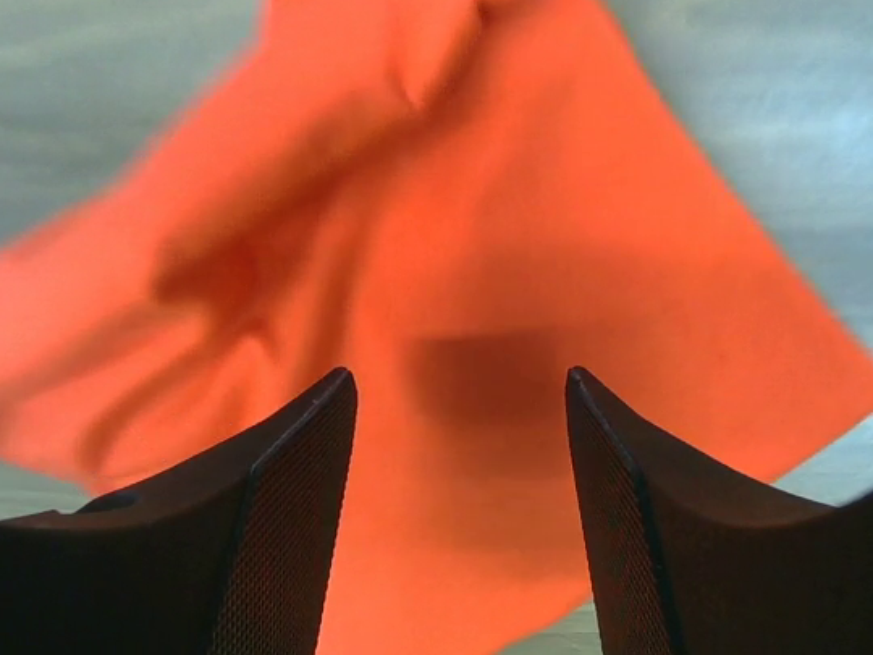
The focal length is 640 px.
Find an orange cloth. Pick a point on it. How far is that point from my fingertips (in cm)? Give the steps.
Where the fingertips would meet: pixel (457, 383), depth: about 14.9 cm
Orange cloth: pixel (437, 191), depth: about 19.1 cm
Forward = object depth - fingertip depth = 19.1 - 14.9 = 4.2 cm
Right of the fingertips: about -0.8 cm
Down from the fingertips: about -5.2 cm
Distance = sqrt(forward^2 + right^2 + down^2) = sqrt(4.2^2 + (-0.8)^2 + (-5.2)^2) = 6.7 cm
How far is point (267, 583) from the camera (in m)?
0.09
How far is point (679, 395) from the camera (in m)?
0.18
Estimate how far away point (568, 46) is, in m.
0.18
